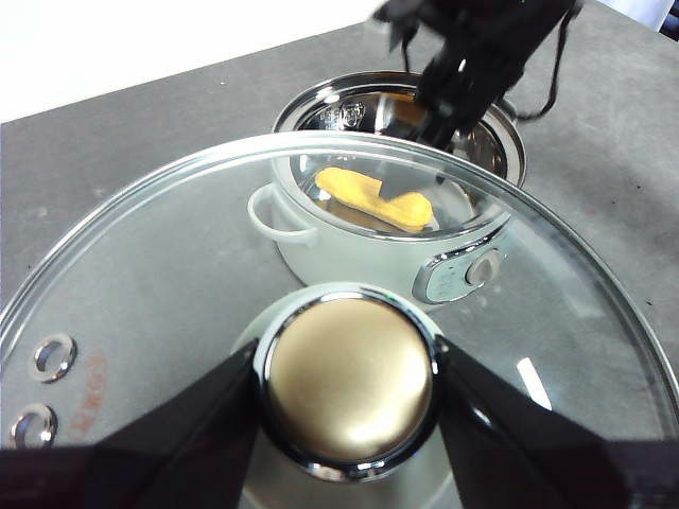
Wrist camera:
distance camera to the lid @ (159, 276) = 51.6 centimeters
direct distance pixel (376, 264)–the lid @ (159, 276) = 25.0 centimeters
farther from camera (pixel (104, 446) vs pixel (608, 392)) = pixel (608, 392)
